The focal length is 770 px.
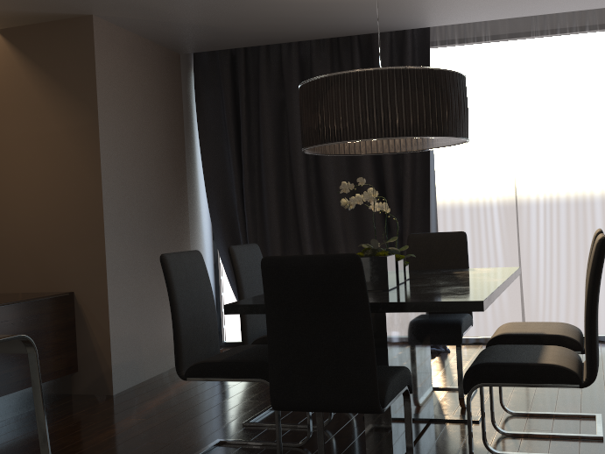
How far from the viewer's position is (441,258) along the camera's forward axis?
4681mm

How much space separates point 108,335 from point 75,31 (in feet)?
6.60

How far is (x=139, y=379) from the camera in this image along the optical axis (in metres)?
5.47

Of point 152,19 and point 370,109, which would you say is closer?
point 370,109

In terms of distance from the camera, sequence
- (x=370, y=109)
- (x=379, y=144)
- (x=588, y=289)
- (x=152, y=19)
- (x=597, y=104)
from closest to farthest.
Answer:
(x=588, y=289) < (x=370, y=109) < (x=379, y=144) < (x=152, y=19) < (x=597, y=104)

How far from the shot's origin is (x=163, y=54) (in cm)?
608

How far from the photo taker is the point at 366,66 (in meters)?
6.28

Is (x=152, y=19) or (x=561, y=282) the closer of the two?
(x=152, y=19)

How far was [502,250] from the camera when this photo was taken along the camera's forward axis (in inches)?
243

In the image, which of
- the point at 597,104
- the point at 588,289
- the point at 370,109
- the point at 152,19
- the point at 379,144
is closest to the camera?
the point at 588,289

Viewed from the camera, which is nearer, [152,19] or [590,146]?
[152,19]

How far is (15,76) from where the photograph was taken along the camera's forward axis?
210 inches

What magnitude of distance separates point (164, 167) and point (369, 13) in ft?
6.44

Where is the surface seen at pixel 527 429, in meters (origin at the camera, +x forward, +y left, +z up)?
(3.75, -1.10, -0.99)

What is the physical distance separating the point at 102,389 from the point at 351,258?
3113 millimetres

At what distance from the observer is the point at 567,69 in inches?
235

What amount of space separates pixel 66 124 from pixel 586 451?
12.3 feet

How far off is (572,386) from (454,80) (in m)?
1.41

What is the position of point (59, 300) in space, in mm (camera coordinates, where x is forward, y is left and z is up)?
(5073, 1572, -474)

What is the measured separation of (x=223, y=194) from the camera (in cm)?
667

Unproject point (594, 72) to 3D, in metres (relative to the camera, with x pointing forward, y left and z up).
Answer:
(5.90, -2.28, 1.20)

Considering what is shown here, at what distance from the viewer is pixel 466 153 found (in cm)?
625

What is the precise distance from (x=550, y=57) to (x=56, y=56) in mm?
3709
